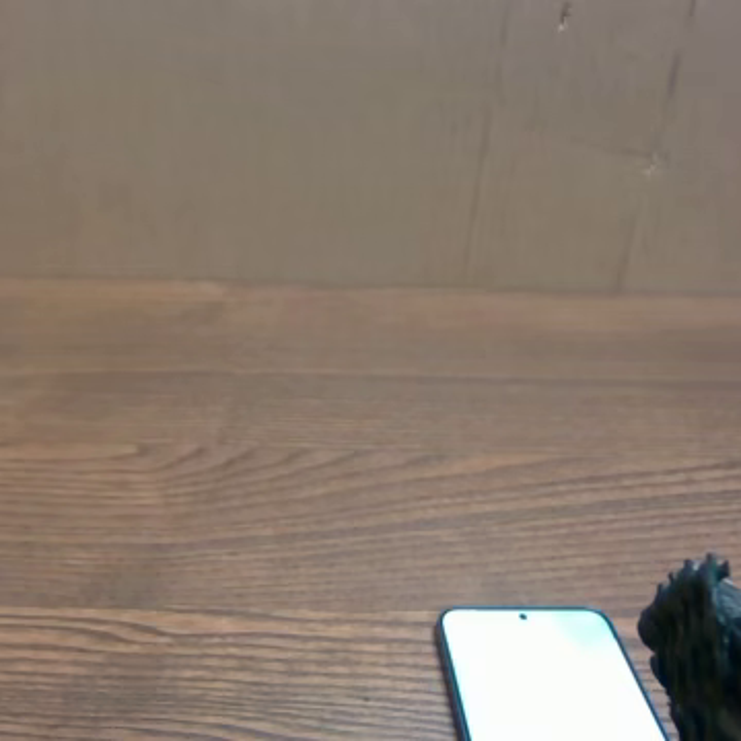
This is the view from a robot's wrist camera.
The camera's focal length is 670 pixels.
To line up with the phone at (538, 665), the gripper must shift right.
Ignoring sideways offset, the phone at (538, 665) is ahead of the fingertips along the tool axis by 0.121 metres.
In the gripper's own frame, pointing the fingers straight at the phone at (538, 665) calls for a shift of 0.102 metres right and 0.155 metres down.
